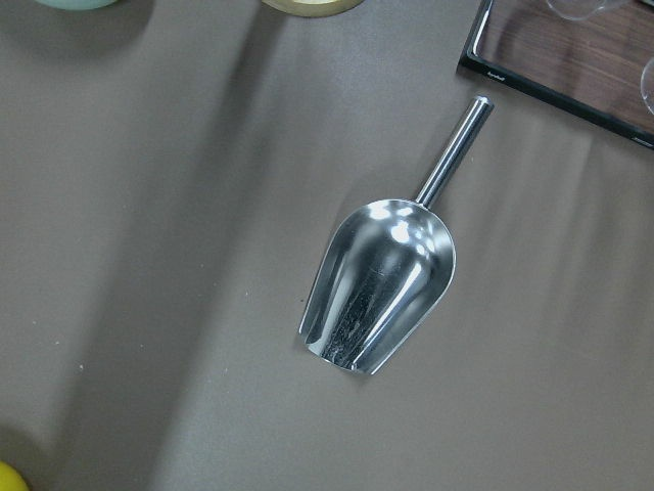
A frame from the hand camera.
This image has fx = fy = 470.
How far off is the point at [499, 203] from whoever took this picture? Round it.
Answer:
Approximately 41 centimetres.
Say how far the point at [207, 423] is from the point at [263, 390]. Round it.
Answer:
Approximately 5 centimetres.
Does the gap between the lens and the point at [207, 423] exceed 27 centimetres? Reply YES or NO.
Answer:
YES.
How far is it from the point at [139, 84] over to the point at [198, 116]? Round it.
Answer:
Approximately 5 centimetres.
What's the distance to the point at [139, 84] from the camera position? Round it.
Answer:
Approximately 38 centimetres.
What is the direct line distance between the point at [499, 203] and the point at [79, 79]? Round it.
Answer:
Approximately 36 centimetres.
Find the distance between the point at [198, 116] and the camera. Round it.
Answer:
Approximately 39 centimetres.
